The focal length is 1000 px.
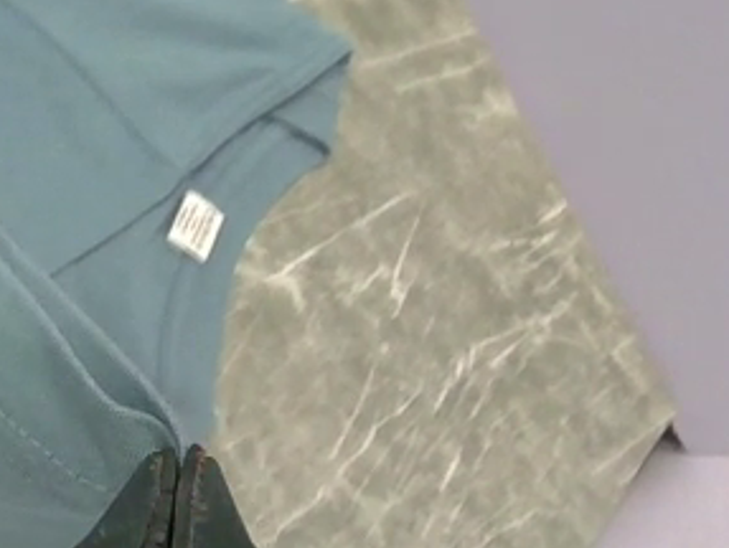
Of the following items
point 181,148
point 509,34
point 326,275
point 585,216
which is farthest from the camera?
point 585,216

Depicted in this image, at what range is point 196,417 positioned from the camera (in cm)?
43.1

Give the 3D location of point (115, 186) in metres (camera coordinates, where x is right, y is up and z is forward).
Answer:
(-0.106, 0.037, 0.417)

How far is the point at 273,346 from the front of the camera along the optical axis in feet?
1.519

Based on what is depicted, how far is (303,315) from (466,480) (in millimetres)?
137

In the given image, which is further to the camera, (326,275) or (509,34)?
(509,34)

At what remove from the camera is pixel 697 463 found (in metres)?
0.672

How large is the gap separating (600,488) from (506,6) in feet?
0.925

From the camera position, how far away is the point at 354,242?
502mm

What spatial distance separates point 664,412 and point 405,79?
0.280m

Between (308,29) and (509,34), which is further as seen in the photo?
(509,34)

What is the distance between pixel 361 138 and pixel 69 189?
164 millimetres

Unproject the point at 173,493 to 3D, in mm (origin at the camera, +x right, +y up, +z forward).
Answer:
(-24, -28, 122)

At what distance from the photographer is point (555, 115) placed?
1.921ft

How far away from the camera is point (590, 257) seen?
0.624 metres

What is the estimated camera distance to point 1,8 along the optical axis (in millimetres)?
391

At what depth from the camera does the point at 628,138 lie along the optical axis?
0.568m

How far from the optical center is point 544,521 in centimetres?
57.5

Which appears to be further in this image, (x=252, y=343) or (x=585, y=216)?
(x=585, y=216)

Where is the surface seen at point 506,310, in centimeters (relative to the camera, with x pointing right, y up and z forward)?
(7.7, -2.1, 57.0)

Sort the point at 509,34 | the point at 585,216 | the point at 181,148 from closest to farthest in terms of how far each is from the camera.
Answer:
the point at 181,148
the point at 509,34
the point at 585,216

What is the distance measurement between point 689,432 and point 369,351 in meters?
0.277

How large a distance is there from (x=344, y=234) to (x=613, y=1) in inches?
6.93
